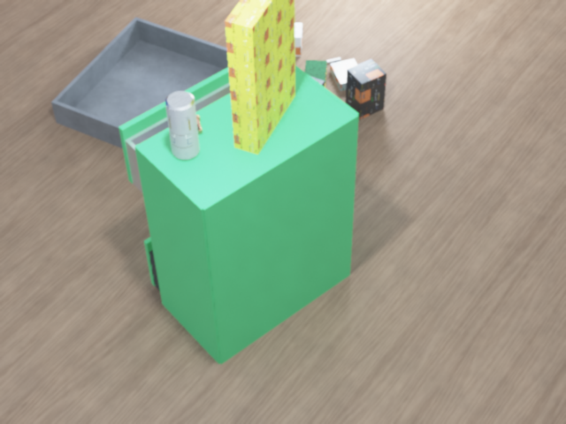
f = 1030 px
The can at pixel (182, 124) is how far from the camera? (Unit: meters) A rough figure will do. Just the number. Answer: 1.9
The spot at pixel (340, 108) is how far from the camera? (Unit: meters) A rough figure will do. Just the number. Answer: 2.0
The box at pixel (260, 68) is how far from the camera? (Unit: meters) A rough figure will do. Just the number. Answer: 1.8
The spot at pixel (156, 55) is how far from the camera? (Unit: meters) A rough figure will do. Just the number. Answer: 2.9
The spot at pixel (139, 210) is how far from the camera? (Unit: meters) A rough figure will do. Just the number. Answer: 2.6
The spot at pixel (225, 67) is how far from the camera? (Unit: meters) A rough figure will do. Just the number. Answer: 2.9
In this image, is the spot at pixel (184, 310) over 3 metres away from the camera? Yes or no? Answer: no
